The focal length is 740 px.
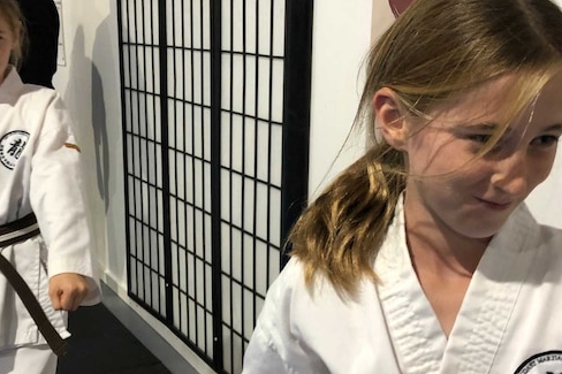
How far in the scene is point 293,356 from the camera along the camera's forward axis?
1095 mm

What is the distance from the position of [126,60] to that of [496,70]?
121 inches

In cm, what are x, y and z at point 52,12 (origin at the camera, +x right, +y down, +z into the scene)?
(-114, -87, 365)

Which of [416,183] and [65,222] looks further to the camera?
[65,222]

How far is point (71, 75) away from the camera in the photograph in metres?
4.59

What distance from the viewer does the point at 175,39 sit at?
3.27 meters

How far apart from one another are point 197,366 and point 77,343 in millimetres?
658

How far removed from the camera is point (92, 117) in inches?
169

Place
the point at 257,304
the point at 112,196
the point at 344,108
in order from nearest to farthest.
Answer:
1. the point at 344,108
2. the point at 257,304
3. the point at 112,196

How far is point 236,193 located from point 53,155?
41.9 inches

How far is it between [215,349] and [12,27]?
5.42 feet

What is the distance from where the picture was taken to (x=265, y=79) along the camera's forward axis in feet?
8.49

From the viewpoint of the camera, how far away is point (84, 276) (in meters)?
1.84

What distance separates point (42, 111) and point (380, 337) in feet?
4.39

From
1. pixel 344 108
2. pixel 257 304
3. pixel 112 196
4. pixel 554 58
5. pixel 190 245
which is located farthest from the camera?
pixel 112 196

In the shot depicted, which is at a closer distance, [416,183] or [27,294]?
[416,183]

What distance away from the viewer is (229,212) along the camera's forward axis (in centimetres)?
297

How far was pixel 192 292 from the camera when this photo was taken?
3406 millimetres

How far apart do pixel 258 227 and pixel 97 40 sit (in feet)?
6.22

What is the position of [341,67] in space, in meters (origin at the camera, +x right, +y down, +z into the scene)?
(0.17, -0.35, 2.20)

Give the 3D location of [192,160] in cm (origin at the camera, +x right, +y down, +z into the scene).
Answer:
(-39, -12, 325)

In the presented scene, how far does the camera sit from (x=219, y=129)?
9.62 feet

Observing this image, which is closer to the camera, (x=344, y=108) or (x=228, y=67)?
(x=344, y=108)
